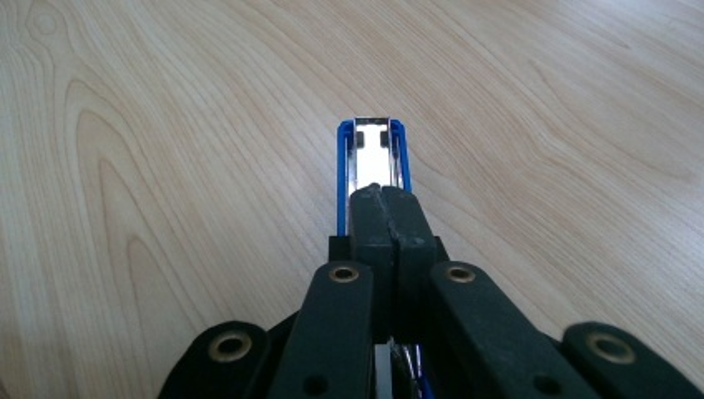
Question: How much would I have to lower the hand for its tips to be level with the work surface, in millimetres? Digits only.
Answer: 39

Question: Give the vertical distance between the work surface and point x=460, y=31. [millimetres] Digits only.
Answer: 0

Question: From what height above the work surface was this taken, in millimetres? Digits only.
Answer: 138

